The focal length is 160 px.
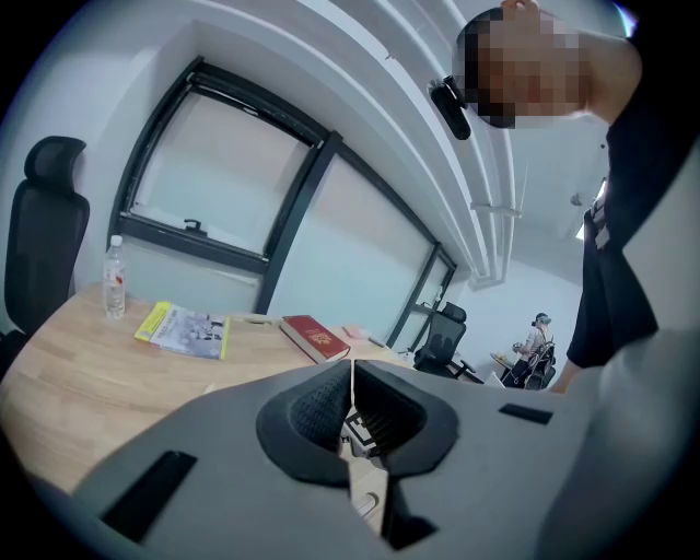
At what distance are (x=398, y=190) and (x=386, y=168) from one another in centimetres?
27.3

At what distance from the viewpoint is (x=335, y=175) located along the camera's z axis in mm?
998

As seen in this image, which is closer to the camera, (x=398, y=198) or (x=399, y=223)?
(x=398, y=198)

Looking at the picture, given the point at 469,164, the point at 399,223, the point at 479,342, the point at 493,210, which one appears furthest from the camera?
the point at 479,342

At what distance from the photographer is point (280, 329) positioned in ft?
2.153

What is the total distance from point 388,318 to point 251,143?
204.7 centimetres

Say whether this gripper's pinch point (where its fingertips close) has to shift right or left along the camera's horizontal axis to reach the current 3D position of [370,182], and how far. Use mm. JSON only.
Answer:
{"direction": "right", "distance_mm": 148}

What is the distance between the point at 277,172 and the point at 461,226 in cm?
183.1

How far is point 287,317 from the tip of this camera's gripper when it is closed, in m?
0.646

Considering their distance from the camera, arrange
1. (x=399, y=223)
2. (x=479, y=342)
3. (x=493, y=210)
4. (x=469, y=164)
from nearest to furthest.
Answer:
(x=469, y=164) < (x=493, y=210) < (x=399, y=223) < (x=479, y=342)

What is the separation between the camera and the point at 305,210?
89.3 cm

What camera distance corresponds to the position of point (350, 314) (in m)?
1.539

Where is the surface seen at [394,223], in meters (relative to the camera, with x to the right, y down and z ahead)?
(0.412, -0.512, 1.466)

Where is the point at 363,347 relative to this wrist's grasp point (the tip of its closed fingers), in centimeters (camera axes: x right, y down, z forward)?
(6.4, 30.8, 72.0)

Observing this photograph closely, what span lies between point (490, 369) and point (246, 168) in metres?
4.202

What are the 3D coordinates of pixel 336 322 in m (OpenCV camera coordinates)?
(-0.124, 0.397, 1.471)

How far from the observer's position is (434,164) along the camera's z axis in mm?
986

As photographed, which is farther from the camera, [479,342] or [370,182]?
[479,342]

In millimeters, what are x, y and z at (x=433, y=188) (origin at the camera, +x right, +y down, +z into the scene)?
(646, -696, 1105)

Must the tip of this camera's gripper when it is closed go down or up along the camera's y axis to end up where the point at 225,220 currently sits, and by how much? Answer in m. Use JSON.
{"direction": "up", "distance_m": 0.368}

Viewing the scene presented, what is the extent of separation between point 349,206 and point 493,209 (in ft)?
3.856

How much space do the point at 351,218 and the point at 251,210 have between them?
688mm

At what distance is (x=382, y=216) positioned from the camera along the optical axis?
1.353 meters

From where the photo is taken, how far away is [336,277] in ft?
4.259

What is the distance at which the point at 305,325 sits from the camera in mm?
694

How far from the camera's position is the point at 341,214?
1.135 m

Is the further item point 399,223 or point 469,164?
point 399,223
